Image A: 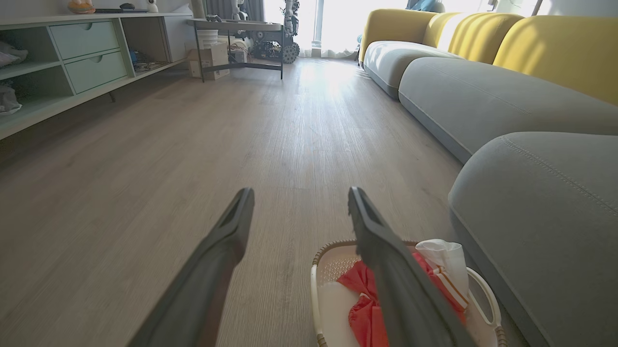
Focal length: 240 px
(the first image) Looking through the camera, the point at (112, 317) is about 48.2 centimeters away.
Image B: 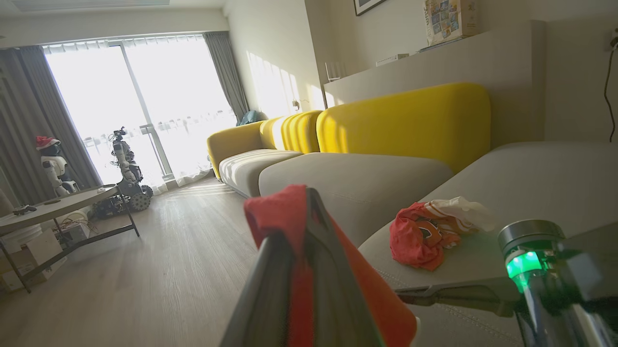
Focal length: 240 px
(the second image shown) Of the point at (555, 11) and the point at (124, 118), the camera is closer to the point at (555, 11).
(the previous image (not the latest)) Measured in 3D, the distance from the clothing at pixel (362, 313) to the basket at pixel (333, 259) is 10.9 centimeters.
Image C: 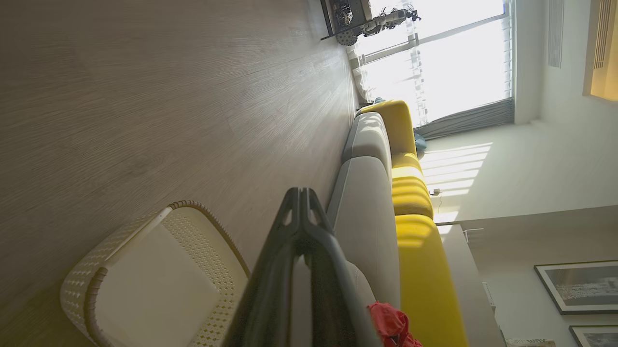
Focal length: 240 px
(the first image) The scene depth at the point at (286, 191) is 87.0 centimeters.
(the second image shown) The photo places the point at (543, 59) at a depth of 109.8 centimeters.
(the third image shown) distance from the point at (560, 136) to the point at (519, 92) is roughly 82.3 centimeters
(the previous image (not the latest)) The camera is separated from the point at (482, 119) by 113.4 centimeters.
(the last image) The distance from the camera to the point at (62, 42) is 39.5 centimeters.
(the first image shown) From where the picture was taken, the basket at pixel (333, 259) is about 49.3 centimeters away.
